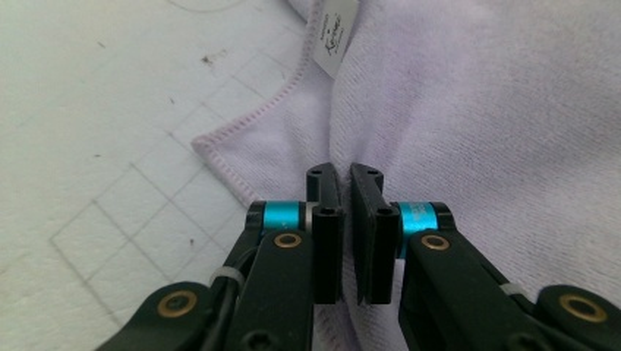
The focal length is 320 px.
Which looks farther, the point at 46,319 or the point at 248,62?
the point at 248,62

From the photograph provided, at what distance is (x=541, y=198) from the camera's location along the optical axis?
10.3cm

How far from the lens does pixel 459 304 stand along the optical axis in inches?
2.08

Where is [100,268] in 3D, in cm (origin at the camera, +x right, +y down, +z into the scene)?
(-7.6, 3.4, 11.4)

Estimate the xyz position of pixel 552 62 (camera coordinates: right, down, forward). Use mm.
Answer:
(100, -47, 130)

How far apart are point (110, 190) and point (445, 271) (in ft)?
0.413

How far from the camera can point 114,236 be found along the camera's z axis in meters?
0.119

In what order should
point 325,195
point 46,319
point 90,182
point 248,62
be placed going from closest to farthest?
point 325,195, point 46,319, point 90,182, point 248,62

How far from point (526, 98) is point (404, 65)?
4.9 cm

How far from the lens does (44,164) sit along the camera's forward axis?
0.436 feet

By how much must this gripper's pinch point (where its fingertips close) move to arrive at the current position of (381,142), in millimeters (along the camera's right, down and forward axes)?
(17, -20, 5)

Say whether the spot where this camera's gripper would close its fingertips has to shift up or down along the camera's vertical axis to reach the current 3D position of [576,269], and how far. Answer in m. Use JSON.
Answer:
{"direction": "down", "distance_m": 0.020}

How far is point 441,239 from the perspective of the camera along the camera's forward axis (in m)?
0.071

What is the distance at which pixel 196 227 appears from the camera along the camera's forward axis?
12.0 centimetres

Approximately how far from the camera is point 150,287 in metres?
0.111

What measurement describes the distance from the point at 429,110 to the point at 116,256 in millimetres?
131

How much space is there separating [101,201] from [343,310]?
103 mm

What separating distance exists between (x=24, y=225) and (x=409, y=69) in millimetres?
167

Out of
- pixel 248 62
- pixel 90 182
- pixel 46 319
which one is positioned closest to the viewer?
pixel 46 319

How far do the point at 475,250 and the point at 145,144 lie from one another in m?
0.129

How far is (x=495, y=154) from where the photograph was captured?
0.112 meters

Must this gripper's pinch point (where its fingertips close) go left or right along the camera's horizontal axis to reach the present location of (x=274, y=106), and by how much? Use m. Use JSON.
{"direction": "left", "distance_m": 0.026}

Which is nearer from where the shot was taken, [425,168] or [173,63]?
[425,168]

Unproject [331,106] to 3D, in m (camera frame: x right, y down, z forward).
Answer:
(0.008, -0.027, 0.122)

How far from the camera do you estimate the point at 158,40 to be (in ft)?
0.527

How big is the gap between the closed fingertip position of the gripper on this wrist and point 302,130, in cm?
3.0
